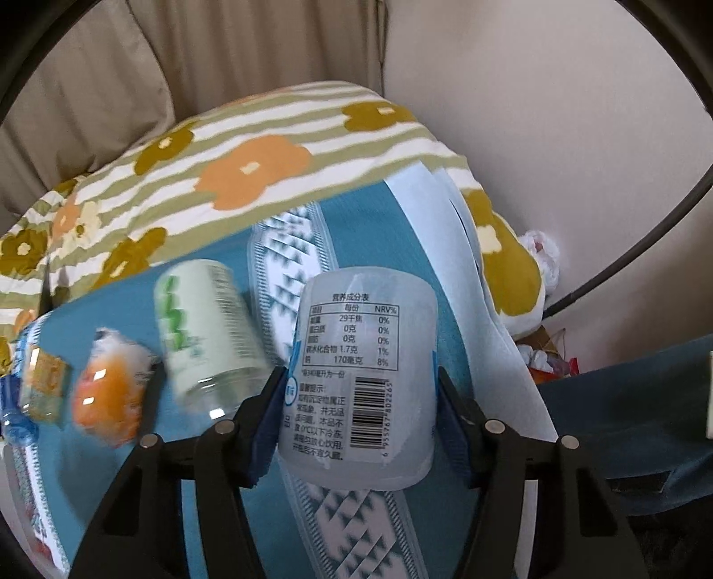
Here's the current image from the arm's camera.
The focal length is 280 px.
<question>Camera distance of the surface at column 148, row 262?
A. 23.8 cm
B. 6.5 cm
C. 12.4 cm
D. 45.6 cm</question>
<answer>D</answer>
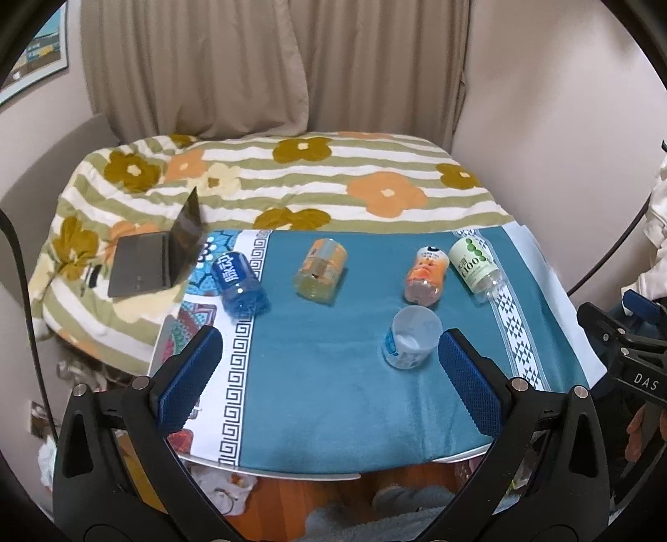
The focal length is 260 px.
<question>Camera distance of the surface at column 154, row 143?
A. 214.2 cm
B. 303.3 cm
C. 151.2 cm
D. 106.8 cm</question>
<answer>D</answer>
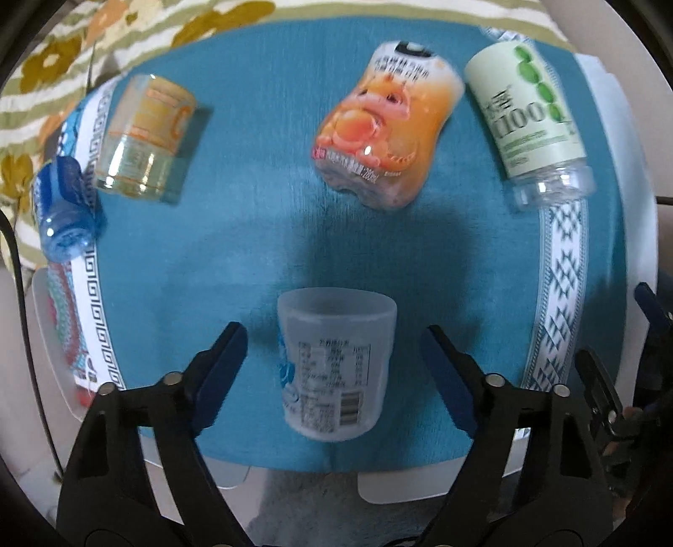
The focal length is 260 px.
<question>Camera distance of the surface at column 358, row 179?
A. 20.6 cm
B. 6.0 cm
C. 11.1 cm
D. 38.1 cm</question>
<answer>C</answer>
